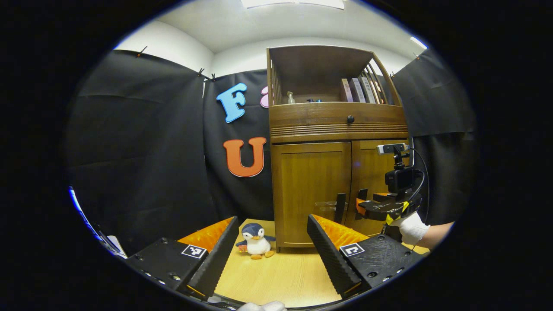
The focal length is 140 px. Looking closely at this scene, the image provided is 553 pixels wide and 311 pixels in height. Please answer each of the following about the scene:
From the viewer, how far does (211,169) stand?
94.5 cm

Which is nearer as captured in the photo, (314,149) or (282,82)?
(314,149)

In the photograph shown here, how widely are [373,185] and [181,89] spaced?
1187mm

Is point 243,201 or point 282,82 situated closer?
point 282,82

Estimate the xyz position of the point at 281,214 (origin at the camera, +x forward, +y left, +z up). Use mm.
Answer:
(474, -24, -241)

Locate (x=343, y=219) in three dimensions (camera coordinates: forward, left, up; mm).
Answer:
(428, -258, -268)

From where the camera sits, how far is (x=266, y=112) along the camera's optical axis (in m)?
0.893

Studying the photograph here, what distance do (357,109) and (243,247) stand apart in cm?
79.2

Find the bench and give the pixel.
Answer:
[276,276]

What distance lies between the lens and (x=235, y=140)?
92.2 cm

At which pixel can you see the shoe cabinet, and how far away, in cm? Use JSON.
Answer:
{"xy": [337, 172], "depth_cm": 42.2}

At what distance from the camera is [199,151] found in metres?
0.835

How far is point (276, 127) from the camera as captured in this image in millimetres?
446

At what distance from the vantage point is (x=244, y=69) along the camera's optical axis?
36.30 inches

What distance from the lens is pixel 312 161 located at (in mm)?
434

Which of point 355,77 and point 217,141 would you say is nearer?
point 355,77

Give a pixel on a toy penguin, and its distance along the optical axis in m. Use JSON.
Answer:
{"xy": [255, 241], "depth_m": 0.496}

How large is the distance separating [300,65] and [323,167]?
0.630 m

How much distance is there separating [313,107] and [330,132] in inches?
4.33

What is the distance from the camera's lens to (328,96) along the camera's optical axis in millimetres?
751
